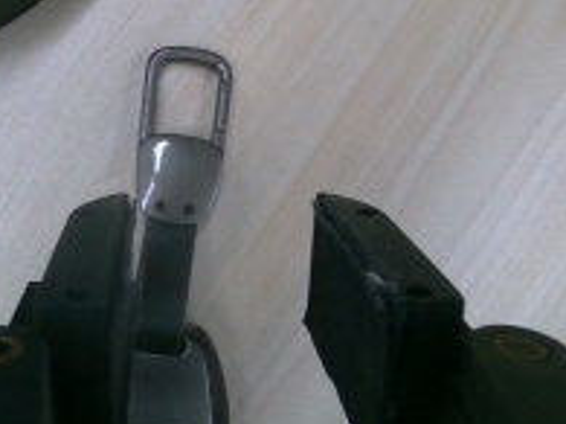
<question>How far into the scene is the point at <256, 169>, counting from the camera?</question>
<answer>Close to 16.1 cm.</answer>
<question>In this picture, how far from the camera is the point at <126, 59>?</question>
<answer>15.1 cm or so.</answer>
<question>In the actual world, the point at <535, 358> is how far from the point at <126, 59>?</question>
<answer>That's roughly 11.4 cm.</answer>
<question>Could you estimate how far the point at <303, 408> is from the camera?</question>
<answer>Close to 16.8 cm.</answer>
<question>Checking: how far is the point at <245, 15> from my camera right now?</question>
<answer>Roughly 15.8 cm from the viewpoint.</answer>
<question>Depth order question: does the point at <535, 358> come after the point at <155, 204> going away from the camera? Yes or no?</question>
<answer>no</answer>
